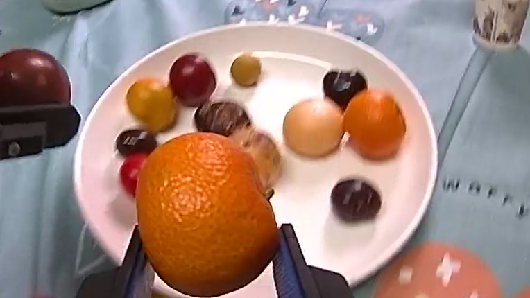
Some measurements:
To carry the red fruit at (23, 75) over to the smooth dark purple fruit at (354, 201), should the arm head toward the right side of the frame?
yes
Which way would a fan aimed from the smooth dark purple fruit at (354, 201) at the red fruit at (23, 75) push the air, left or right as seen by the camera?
left
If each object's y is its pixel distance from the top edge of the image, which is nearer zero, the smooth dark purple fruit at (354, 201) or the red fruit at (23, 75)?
the red fruit
